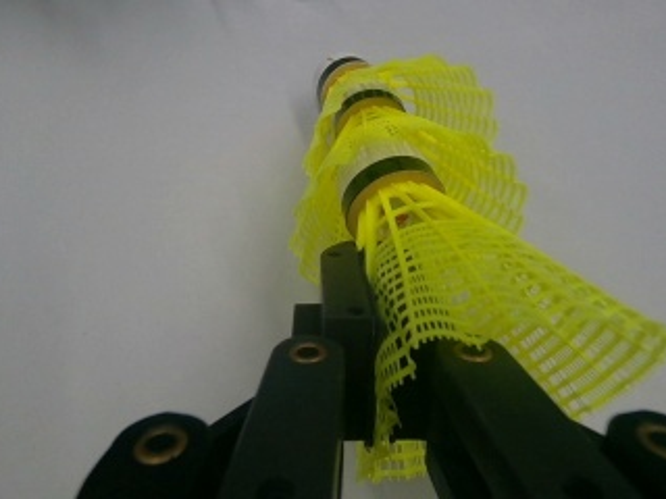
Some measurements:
Q: Please report the distance between the lens and the spot at pixel x=111, y=327. In centimeters, please. Format: JSON
A: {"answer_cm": 13.4}
Q: The spot at pixel x=163, y=179 or the spot at pixel x=296, y=364: which one is farther away from the camera? Format: JSON
A: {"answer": "spot at pixel x=163, y=179"}
Q: What is the distance between the camera and the spot at pixel x=192, y=196 (centimeters)? Format: JSON
A: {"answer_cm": 16.5}
Q: i need the depth for the spot at pixel x=196, y=325
In centimeters, please. Format: JSON
A: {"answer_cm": 13.8}
Q: In this picture, how far from the camera is the spot at pixel x=115, y=366 (centimeters)? Format: JSON
A: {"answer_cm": 12.7}
